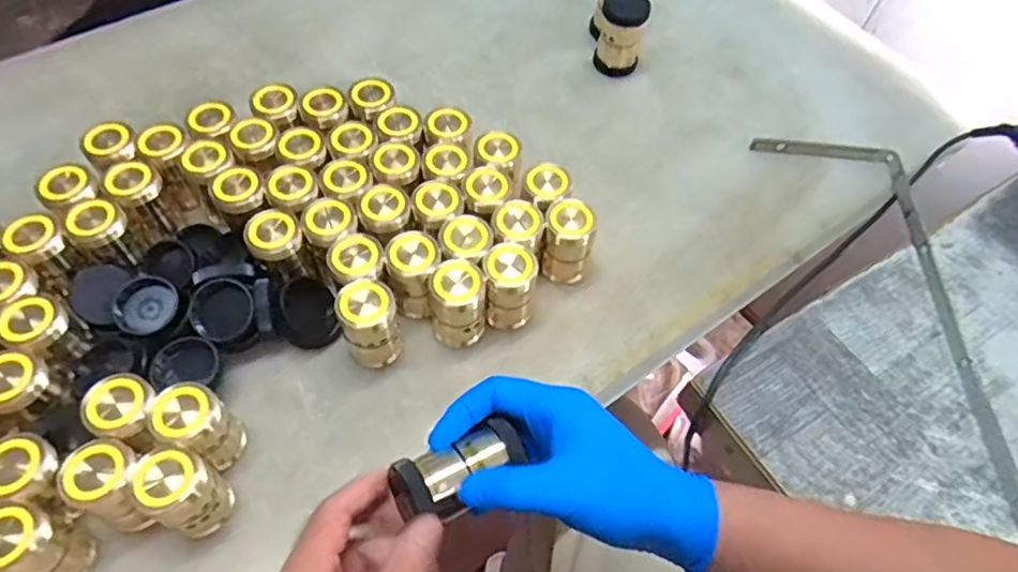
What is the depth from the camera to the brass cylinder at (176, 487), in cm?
38.1
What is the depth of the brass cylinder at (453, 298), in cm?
45.5
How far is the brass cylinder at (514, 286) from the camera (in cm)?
47.0
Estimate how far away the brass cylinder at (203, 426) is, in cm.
40.5
